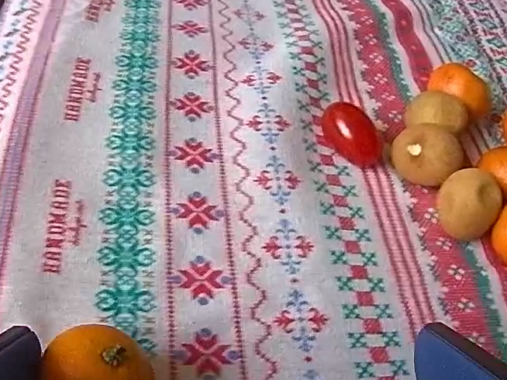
If I tell someone to run a cable straight from the camera to one object, which needs more cable, the cherry tomato at column 351, row 133 or the lone orange at column 97, row 379?
A. the lone orange
B. the cherry tomato
Answer:
B
Reading the scene right to left like a line of text, which comes first, the cherry tomato at column 351, row 133 or the lone orange at column 97, row 379?
A. the cherry tomato
B. the lone orange
Answer:
A
Could the gripper sweep through the whole left half of the photo and hit the lone orange at column 97, row 379?
A. yes
B. no
Answer:
A
Would the cherry tomato at column 351, row 133 appear on the right or left if this photo were shown unmirrored?
A. left
B. right
Answer:
B
Moving the cherry tomato at column 351, row 133 and the lone orange at column 97, row 379 only sideways so that one eclipses the other as seen from the camera, which does the eclipsing, the lone orange at column 97, row 379 or the cherry tomato at column 351, row 133?
A. the cherry tomato
B. the lone orange
Answer:
B
